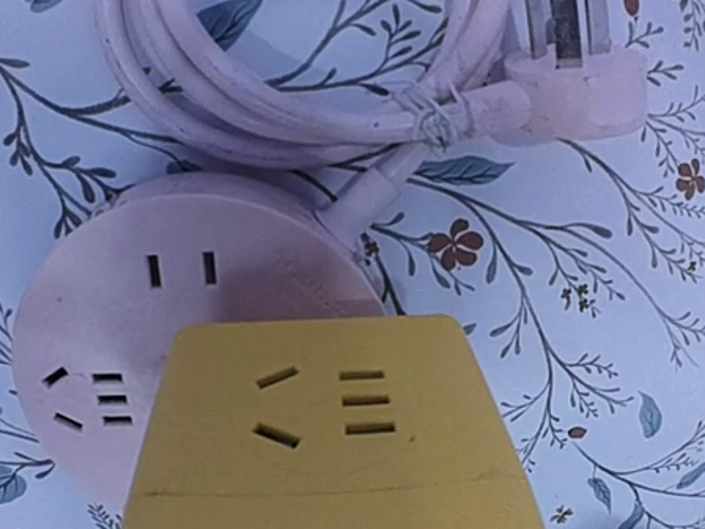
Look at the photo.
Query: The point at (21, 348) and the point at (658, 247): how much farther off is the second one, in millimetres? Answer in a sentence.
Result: The point at (658, 247) is 49 mm farther back.
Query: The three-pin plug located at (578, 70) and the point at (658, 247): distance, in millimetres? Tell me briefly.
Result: Somewhere around 83 mm.
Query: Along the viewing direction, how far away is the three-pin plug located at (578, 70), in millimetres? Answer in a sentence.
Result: Its depth is about 110 mm.
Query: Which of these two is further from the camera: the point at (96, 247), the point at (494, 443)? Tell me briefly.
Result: Looks like the point at (96, 247).
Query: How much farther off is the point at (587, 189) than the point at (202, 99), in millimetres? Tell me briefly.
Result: 27 mm behind.
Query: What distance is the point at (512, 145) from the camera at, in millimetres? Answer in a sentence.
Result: I'd say 145 mm.
